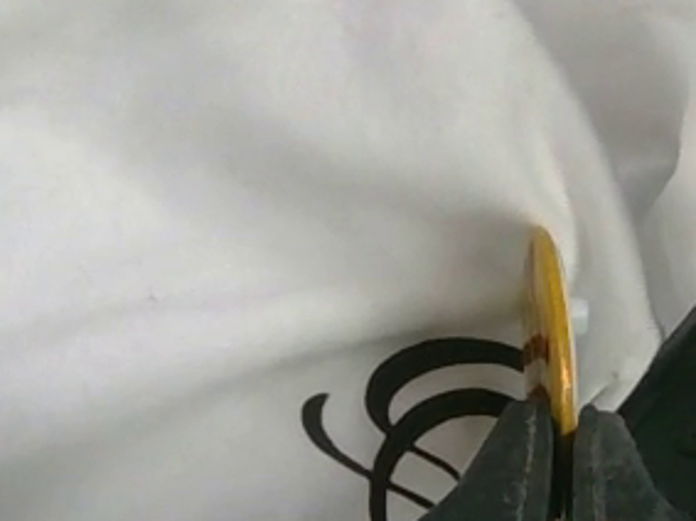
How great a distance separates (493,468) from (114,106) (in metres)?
0.085

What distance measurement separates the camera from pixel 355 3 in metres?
0.170

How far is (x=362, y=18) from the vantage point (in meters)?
0.170

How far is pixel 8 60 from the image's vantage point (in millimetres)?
162

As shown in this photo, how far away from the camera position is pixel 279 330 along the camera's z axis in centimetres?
16.6

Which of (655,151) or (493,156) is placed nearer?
(493,156)

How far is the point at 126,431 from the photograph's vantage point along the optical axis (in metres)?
0.159

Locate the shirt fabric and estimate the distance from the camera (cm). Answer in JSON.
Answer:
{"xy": [28, 200], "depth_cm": 16.2}

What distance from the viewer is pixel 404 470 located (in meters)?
0.172

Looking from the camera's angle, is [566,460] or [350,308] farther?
[350,308]

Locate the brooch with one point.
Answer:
(547, 323)

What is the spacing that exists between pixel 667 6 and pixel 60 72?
12.1 cm

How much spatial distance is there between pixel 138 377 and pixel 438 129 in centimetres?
5.7

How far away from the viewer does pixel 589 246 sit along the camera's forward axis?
6.78 inches

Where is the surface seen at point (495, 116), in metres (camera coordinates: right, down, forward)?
(0.024, -0.023, 0.168)

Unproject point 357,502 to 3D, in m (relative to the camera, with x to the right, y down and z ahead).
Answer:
(0.002, 0.038, 0.170)

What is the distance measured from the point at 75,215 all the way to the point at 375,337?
1.86 inches

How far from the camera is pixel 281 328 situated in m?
0.167

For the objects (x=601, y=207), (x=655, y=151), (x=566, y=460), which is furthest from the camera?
(x=655, y=151)
